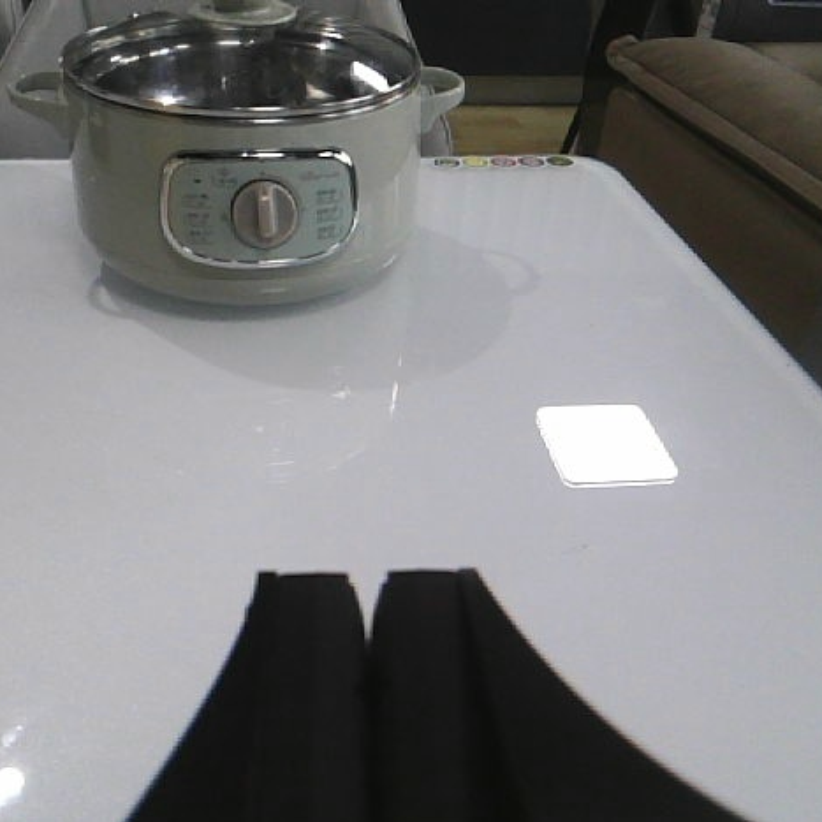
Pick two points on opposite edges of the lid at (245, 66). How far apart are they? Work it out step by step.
Physical size ≈ 23.3 cm
Endpoints: (62, 66), (419, 66)
Size in the image = 419 - 62 = 357 px
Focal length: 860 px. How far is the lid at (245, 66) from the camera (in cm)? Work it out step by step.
Depth = focal length × physical size / size in the image = 860 × 23.3 / 357 = 56.1 cm
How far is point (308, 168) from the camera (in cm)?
52.0
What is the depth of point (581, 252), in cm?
69.5
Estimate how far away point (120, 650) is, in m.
0.37
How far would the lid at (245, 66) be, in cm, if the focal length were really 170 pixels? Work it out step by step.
Depth = focal length × physical size / size in the image = 170 × 23.3 / 357 = 11.1 cm
